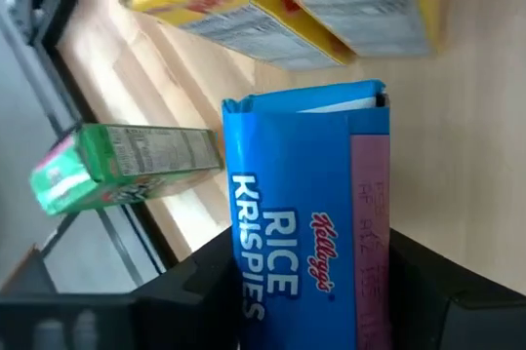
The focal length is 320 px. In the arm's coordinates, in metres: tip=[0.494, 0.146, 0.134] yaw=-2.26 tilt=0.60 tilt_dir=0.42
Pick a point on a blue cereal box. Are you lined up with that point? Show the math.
Blue cereal box: at (304, 214)
Spot straight below the gripper: (381, 198)
Error right in the image ≈ 0.016 m, after correcting for the viewing angle (in raw pixels, the point is left of the landing spot)
Error up in the image ≈ 0.015 m, after correcting for the viewing angle (in raw pixels, the point is below the landing spot)
Image right, in the arm's axes = (cos(yaw), sin(yaw)) = (cos(-2.26), sin(-2.26)) = (-0.636, -0.772)
Image up, in the arm's axes = (-sin(yaw), cos(yaw)) = (0.772, -0.636)
Move = error right × image right + error up × image up = 0.016 × (-0.636, -0.772) + 0.015 × (0.772, -0.636) = (0.001, -0.022) m
New position = tip + move = (0.494, 0.146) + (0.001, -0.022) = (0.495, 0.124) m
Length of the move = √(0.001² + (-0.022)²) = 0.022 m
Lined up (within 0.02 m)? 0.022 ≥ 0.02, so no
